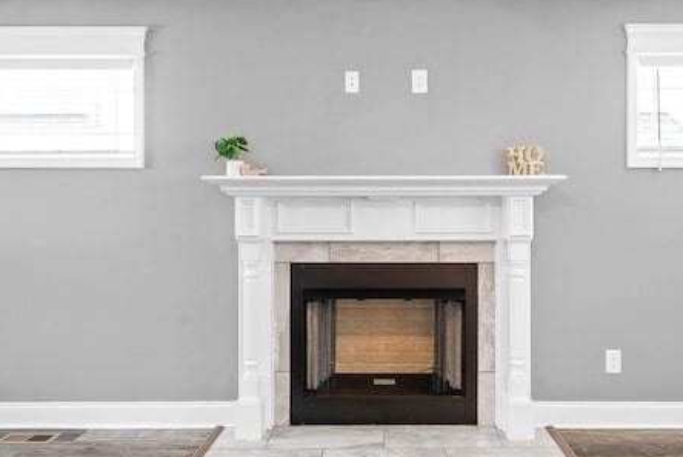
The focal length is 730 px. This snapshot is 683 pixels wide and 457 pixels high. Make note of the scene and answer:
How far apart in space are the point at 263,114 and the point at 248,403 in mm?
1462

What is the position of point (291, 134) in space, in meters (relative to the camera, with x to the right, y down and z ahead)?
(-0.26, -0.49, 3.81)

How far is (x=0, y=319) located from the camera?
3939 millimetres

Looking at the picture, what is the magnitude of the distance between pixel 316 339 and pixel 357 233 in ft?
2.01

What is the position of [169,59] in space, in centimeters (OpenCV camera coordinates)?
(-89, -88, 384)

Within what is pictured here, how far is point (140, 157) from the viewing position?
3.86 metres

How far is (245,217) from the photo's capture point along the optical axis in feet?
11.7

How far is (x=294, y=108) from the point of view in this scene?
381 centimetres

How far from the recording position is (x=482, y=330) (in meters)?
3.73

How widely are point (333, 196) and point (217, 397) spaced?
124 cm

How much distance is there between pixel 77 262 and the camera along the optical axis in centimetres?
391

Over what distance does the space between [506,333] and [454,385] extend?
410mm

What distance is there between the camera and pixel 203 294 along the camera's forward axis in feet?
12.7

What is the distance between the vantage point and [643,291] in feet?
12.2

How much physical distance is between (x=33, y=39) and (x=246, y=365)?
2018 millimetres

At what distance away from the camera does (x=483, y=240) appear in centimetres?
367

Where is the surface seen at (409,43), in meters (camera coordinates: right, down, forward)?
(0.36, -0.96, 3.76)

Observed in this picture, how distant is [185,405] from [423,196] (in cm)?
165
